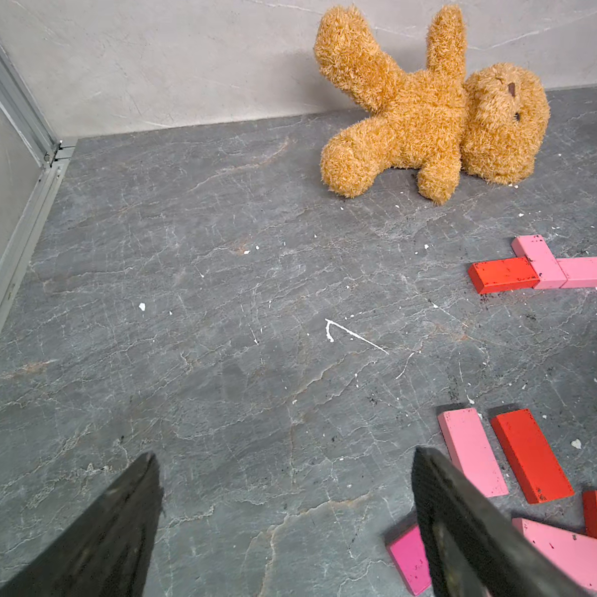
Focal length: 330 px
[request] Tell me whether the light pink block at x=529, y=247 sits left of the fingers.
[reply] no
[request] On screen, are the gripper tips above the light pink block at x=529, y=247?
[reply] No.
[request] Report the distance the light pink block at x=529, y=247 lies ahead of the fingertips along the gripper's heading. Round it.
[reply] About 11 inches.
